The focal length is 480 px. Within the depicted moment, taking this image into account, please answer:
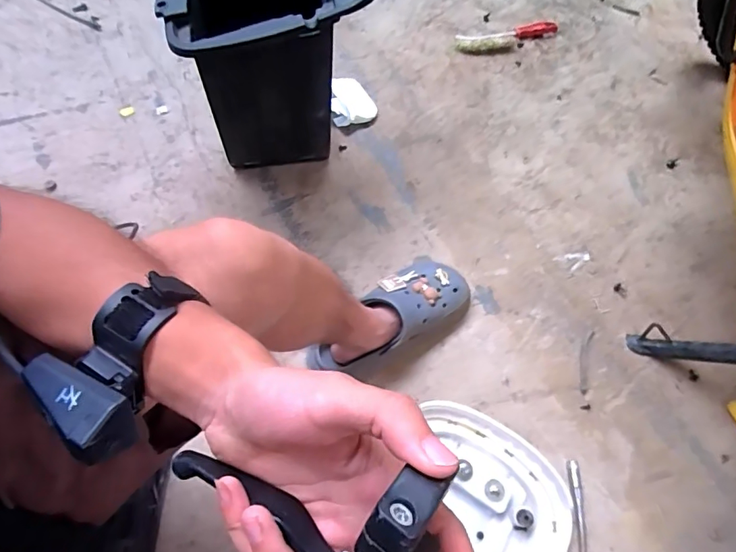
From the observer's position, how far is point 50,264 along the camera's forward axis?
274 mm

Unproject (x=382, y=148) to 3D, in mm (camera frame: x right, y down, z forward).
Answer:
(27, -244, 909)

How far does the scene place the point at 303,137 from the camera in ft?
2.63

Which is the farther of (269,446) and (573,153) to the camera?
(573,153)

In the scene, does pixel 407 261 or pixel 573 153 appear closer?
pixel 407 261

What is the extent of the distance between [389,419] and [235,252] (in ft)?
0.63

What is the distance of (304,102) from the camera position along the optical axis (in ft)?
2.38

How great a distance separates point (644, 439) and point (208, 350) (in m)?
0.70

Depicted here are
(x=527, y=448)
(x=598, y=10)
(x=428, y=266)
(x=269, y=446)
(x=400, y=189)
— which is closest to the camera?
(x=269, y=446)

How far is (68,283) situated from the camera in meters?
0.27

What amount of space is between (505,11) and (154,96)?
0.78 metres

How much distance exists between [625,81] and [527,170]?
1.077ft

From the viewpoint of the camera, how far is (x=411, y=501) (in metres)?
0.18

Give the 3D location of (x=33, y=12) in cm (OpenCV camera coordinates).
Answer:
(-72.3, -56.9, 98.3)

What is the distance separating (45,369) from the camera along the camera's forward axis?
10.17 inches

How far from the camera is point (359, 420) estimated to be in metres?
0.20

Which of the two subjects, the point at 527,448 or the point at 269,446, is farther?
the point at 527,448

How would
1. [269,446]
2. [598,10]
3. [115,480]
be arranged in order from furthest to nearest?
[598,10], [115,480], [269,446]

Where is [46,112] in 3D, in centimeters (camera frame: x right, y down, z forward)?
(-61.9, -31.5, 88.4)

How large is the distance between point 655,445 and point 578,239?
33.5 cm

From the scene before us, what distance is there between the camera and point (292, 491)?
241mm

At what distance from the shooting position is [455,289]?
0.75 metres

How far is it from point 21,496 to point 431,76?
3.065 ft
